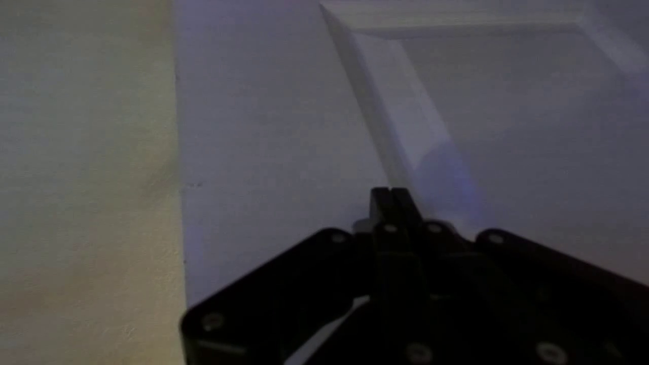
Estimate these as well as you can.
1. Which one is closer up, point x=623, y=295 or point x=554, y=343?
point x=554, y=343
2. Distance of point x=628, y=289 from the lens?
around 9.7 cm
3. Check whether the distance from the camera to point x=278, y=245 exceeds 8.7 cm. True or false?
true
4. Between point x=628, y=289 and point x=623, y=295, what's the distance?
around 0.4 cm
